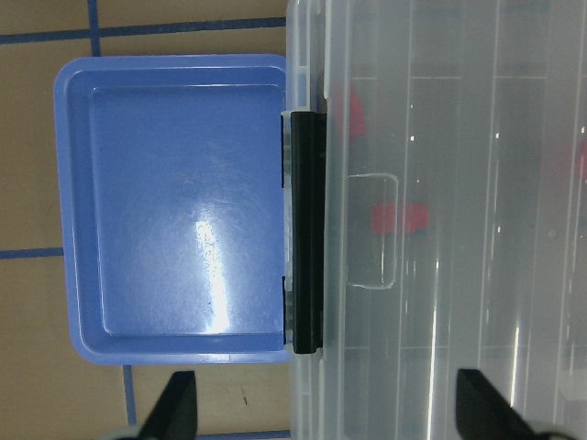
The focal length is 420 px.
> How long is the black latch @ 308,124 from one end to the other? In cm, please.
17.7
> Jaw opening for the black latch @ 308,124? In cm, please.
2.3
